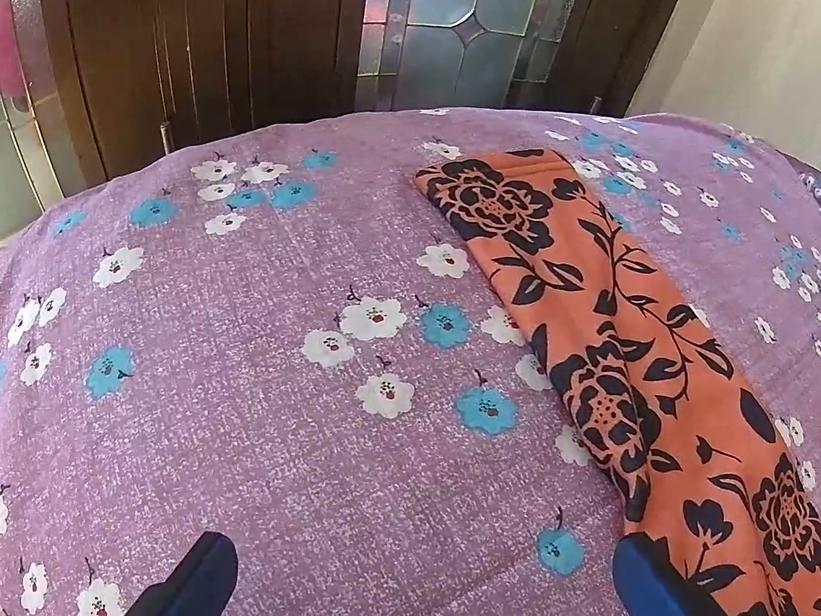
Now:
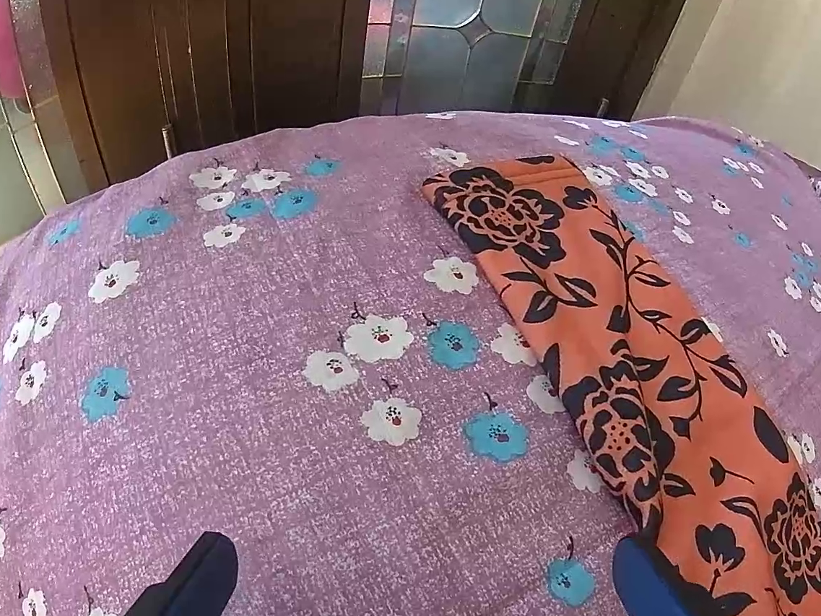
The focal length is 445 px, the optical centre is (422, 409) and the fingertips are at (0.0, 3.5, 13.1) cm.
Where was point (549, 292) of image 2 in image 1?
[537, 277]
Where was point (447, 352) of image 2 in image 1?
[438, 332]
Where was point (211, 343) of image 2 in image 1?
[212, 323]
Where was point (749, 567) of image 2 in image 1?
[737, 541]
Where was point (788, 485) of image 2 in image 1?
[775, 465]
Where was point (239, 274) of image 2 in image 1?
[240, 260]
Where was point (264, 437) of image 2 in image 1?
[263, 411]
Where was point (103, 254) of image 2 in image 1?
[107, 242]
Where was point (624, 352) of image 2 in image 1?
[611, 333]
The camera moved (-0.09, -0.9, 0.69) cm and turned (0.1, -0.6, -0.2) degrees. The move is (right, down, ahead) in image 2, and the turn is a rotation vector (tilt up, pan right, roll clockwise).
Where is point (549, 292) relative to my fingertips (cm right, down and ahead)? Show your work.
Same point in image 1: (537, 277)
Lens distortion: too large to triangulate
Depth ≈ 19.1 cm
Right of the camera ≈ 5.8 cm
Down from the camera ≈ -5.3 cm
Offset = (right, down, depth) - fingertips = (5.8, -5.3, 19.1) - (0.0, 3.5, 13.1) = (5.8, -8.8, 6.0) cm
Would the fingertips close on that exact spot? no
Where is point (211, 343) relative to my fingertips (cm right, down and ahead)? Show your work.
Same point in image 1: (212, 323)
Lens distortion: too large to triangulate
Depth ≈ 15.6 cm
Right of the camera ≈ -8.1 cm
Down from the camera ≈ -2.5 cm
Offset = (right, down, depth) - fingertips = (-8.1, -2.5, 15.6) - (0.0, 3.5, 13.1) = (-8.1, -6.0, 2.5) cm
Would the fingertips close on that exact spot? no
